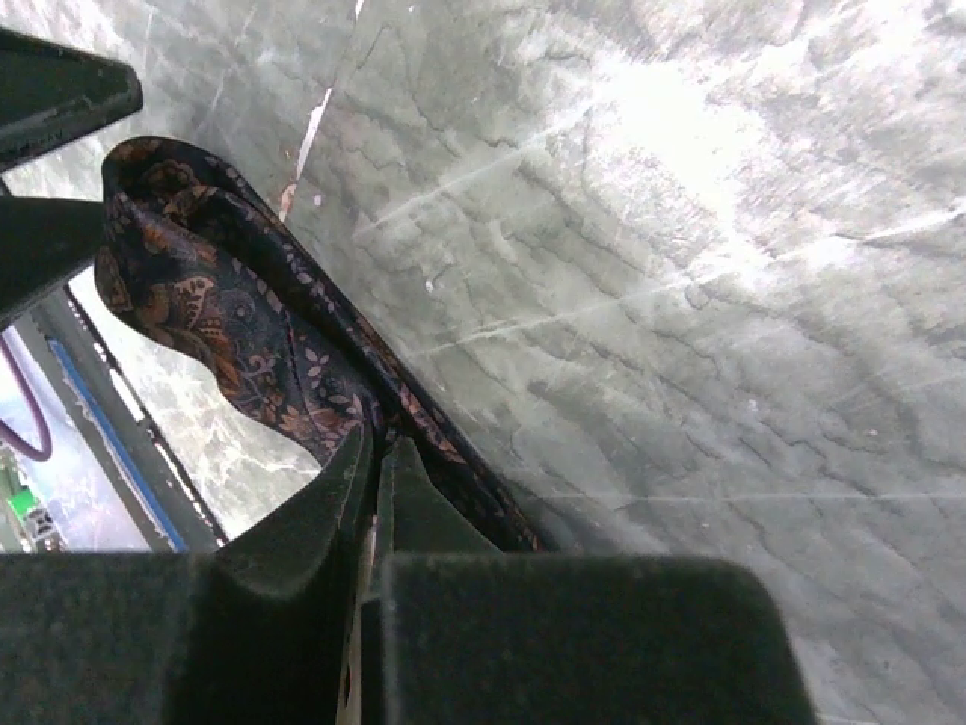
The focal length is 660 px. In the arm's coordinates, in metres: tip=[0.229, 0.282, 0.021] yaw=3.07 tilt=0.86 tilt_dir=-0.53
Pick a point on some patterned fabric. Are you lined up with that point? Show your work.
Patterned fabric: pixel (213, 283)
Where the gripper would land if lowered vertically: (413, 423)
Gap right in the image ≈ -0.042 m
Gap up in the image ≈ 0.030 m
Image right, in the arm's axes = (cos(yaw), sin(yaw)) = (cos(3.07), sin(3.07)) = (-0.997, 0.072)
Image up, in the arm's axes = (-sin(yaw), cos(yaw)) = (-0.072, -0.997)
Move = gap right × image right + gap up × image up = -0.042 × (-0.997, 0.072) + 0.030 × (-0.072, -0.997) = (0.040, -0.033) m
Goal = tip + move = (0.229, 0.282) + (0.040, -0.033) = (0.269, 0.249) m
Distance to move = √(0.040² + (-0.033)²) = 0.052 m
Lined up (within 0.02 m)? 0.052 ≥ 0.02, so no
